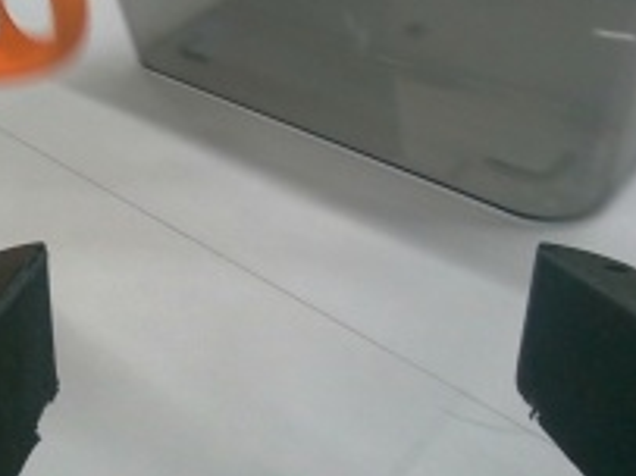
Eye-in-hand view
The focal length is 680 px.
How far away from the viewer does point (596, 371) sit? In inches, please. About 3.6 in from the camera.
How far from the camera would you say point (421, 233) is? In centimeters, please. Looks like 22.6 cm.
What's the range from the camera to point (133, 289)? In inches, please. Somewhere near 8.7 in.
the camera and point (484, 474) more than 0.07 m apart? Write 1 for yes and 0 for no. 1
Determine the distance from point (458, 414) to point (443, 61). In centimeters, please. The distance is about 9.9 cm.
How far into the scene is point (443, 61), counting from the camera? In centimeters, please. About 20.4 cm from the camera.
